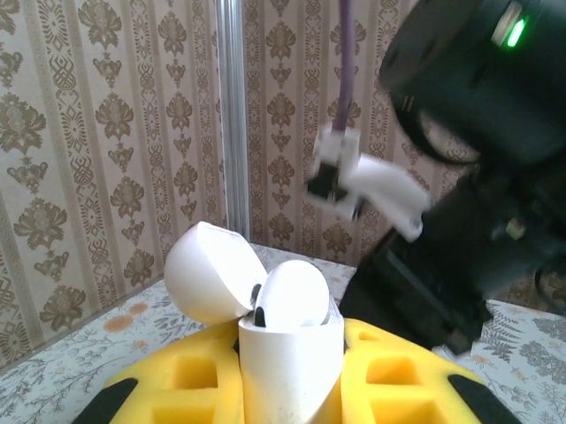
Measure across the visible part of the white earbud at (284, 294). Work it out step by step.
True span ~ 1.4 cm
Endpoints: (258, 293), (328, 298)
Span in the image = sqrt((328 - 258)**2 + (298 - 293)**2) = 70 px
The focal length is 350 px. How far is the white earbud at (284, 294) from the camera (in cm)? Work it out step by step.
Distance from the camera = focal length * true span / span in the image = 350 * 1.4 / 70 = 7.0 cm
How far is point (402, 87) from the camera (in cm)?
12.2
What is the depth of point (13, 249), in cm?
44.9
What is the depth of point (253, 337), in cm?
6.2
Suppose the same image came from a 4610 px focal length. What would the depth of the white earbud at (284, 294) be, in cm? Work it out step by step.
Distance from the camera = focal length * true span / span in the image = 4610 * 1.4 / 70 = 92.2 cm
